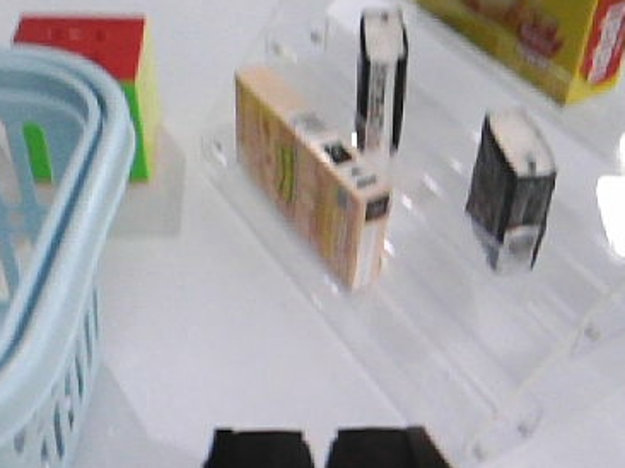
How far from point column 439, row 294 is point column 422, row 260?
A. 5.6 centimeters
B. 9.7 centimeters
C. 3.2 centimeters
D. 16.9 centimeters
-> C
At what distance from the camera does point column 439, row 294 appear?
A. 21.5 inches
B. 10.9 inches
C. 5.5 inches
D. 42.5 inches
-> A
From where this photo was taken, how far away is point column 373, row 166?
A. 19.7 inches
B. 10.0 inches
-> A
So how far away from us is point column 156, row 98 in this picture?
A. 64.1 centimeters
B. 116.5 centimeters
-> A
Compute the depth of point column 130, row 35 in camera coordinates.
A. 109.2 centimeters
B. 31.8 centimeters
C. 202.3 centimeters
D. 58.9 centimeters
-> D
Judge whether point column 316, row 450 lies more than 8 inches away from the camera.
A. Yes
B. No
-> A
